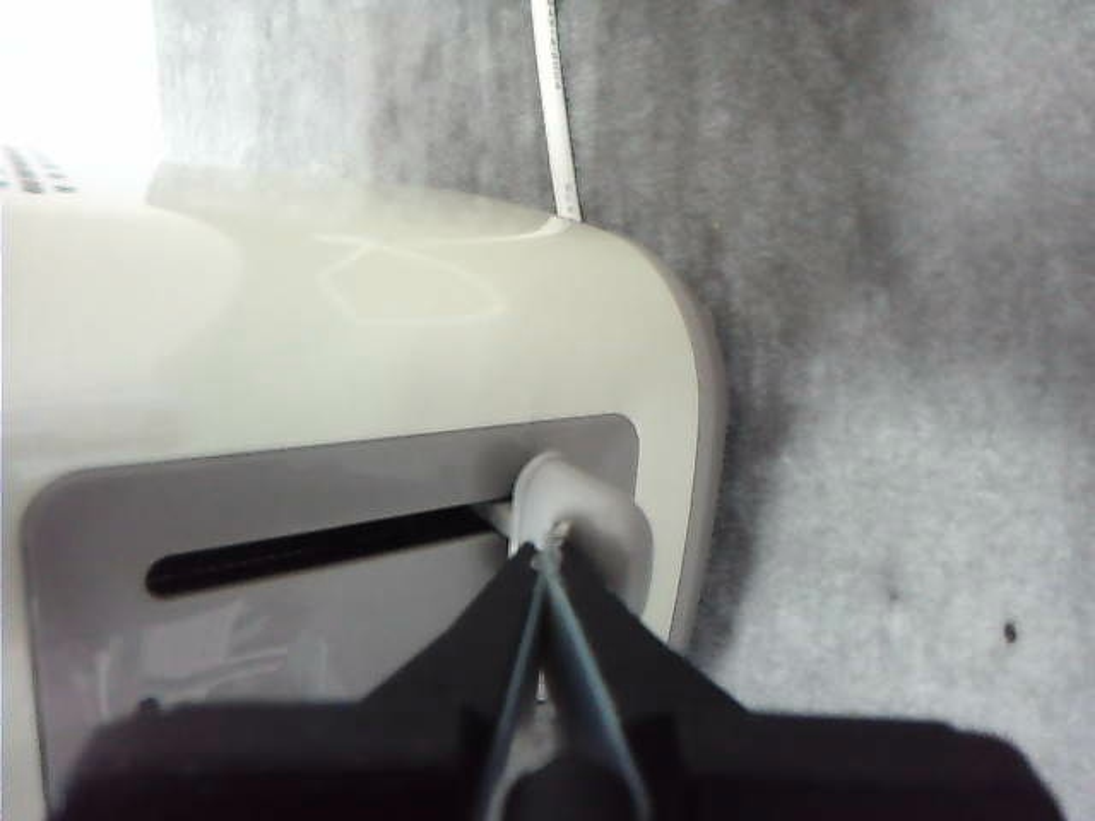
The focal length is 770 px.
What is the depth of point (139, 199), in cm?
13.3
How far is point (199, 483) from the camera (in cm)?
11.0
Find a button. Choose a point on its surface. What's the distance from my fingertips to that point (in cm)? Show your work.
Where the fingertips would meet: pixel (560, 557), depth ≈ 13.4 cm
Button: pixel (582, 515), depth ≈ 13.2 cm
Forward = object depth - fingertip depth = 13.2 - 13.4 = -0.2 cm
Right of the fingertips ≈ 0.4 cm
Down from the fingertips ≈ -0.7 cm
Straight-line distance = √(forward² + right² + down²) = √((-0.2)² + 0.4² + (-0.7)²) = 0.8 cm
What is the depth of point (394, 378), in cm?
13.1
